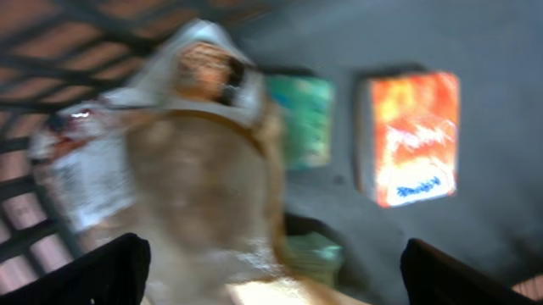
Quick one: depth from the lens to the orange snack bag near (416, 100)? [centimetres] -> 15.6 cm.
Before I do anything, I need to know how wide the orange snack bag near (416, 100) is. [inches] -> 2.0 in.
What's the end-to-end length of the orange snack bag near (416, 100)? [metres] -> 0.074 m.
